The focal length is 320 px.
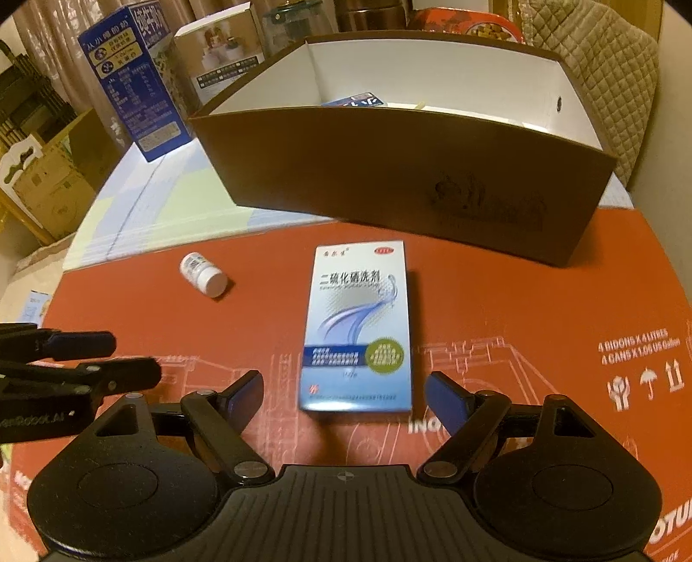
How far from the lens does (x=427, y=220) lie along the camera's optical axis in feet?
0.84

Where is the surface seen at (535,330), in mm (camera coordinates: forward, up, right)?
(213, -23, 143)

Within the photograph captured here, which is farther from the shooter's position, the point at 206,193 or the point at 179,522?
the point at 206,193

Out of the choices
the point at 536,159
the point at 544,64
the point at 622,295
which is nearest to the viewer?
the point at 536,159

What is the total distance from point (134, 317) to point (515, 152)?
0.36 meters

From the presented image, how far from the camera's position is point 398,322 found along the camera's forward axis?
0.632 feet

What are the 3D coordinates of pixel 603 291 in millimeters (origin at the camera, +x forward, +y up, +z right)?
(214, 7, 223)

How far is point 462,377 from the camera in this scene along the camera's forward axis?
0.21 metres

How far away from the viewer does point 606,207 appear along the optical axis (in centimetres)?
25.7

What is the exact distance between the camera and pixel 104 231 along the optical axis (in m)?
0.38

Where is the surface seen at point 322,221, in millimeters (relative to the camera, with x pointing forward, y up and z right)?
(305, 75, -22)

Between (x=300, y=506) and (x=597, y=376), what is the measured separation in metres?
0.24

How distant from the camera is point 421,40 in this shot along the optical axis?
299 millimetres

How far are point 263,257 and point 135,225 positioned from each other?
230 millimetres

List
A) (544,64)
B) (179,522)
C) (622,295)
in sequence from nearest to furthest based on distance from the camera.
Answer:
(179,522) → (622,295) → (544,64)

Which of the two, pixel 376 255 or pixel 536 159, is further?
pixel 376 255

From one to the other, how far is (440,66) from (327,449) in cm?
43.7

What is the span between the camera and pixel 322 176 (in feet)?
0.84

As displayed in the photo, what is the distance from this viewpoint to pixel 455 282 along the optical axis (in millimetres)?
247

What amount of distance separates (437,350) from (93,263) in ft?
1.46

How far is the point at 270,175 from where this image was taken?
275 millimetres

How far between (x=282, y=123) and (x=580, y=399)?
0.30 metres
